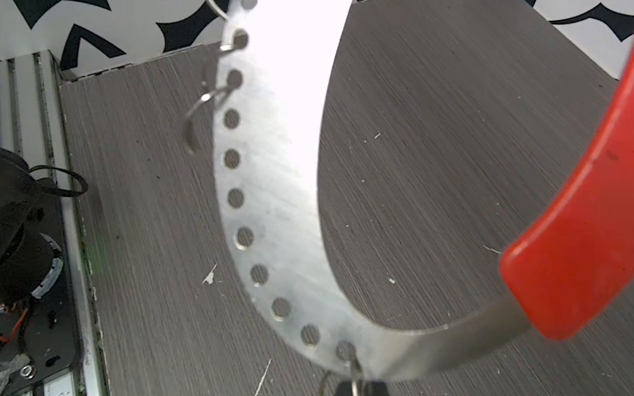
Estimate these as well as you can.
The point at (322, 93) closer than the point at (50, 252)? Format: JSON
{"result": true}

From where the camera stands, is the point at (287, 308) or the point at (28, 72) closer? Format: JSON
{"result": "point at (287, 308)"}

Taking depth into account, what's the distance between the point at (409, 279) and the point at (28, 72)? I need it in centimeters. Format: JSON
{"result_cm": 54.3}

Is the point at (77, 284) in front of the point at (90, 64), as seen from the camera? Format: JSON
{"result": true}

